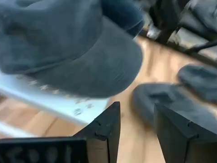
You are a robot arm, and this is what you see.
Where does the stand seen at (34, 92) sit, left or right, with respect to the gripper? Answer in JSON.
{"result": "left"}
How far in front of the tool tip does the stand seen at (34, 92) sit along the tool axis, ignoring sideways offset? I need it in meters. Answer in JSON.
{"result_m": 0.076}
